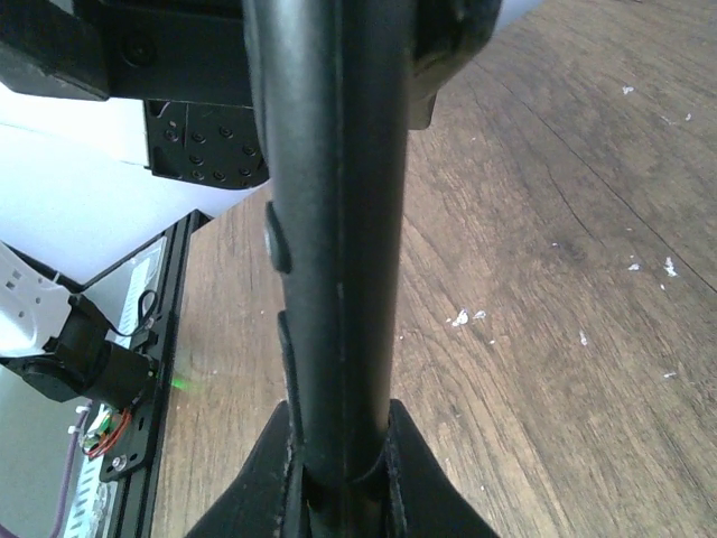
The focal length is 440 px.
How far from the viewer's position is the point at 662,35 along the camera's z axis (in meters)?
0.387

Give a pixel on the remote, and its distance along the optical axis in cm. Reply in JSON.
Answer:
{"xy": [337, 224], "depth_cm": 4.8}

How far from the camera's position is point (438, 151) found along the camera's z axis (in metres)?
0.463

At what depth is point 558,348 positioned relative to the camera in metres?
0.287

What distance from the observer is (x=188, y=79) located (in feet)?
0.355

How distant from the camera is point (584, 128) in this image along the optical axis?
1.233 ft

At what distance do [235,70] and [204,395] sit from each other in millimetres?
406

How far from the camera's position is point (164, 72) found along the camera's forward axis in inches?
4.19

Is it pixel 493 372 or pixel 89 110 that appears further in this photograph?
pixel 493 372

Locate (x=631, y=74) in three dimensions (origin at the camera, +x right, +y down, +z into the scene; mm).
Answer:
(243, -171, 381)

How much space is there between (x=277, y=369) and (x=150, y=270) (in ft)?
1.207

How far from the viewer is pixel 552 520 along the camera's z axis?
23.8 centimetres

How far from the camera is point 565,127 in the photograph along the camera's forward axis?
1.274 feet

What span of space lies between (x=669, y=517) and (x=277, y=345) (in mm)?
322

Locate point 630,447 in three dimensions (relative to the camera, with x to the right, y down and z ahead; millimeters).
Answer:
(150, 98, 238)

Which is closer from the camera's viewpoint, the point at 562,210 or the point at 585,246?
the point at 585,246

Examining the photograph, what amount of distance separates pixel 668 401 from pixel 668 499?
0.050 m

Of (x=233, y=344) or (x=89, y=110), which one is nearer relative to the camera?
(x=89, y=110)
